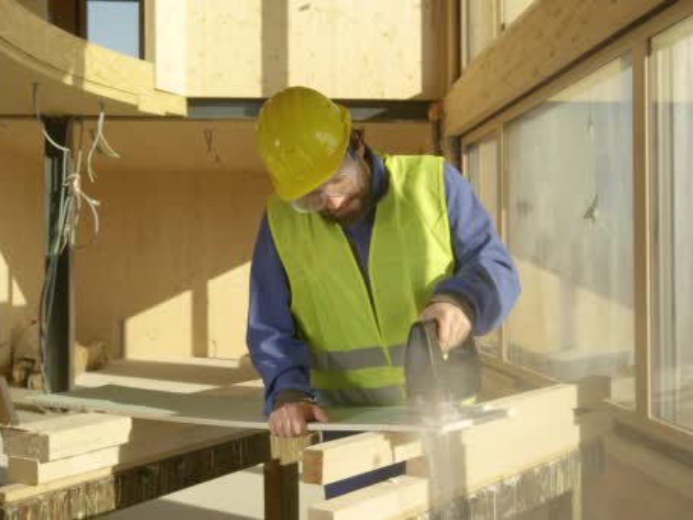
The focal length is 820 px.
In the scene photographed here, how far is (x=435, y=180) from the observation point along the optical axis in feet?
7.65

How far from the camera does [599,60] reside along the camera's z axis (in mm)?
3950

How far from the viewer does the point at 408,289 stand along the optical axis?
90.9 inches

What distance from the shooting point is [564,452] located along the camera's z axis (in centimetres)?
214

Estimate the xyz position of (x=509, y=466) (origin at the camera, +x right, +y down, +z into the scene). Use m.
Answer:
(0.39, 0.49, 1.96)

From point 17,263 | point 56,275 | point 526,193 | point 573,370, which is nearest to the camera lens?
point 573,370

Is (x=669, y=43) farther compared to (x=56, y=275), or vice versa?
(x=56, y=275)

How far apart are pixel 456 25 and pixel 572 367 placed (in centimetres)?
338

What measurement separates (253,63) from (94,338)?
5.25 metres

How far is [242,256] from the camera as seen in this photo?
10.6 meters

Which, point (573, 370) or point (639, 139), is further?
point (573, 370)

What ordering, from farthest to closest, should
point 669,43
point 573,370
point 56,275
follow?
1. point 56,275
2. point 573,370
3. point 669,43

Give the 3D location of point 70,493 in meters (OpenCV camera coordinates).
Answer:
(-0.78, 0.66, 2.32)

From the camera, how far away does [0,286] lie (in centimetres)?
895

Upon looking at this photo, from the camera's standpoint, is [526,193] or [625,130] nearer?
[625,130]

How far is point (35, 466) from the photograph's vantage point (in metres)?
2.26

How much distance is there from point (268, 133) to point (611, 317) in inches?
92.9

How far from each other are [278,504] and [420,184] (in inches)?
60.0

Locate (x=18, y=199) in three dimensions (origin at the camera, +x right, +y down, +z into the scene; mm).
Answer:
(-3758, -689, 9419)

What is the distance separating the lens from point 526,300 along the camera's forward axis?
17.5 feet

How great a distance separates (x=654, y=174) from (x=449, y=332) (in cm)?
201

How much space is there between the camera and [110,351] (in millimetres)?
10413

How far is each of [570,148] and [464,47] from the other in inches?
95.5
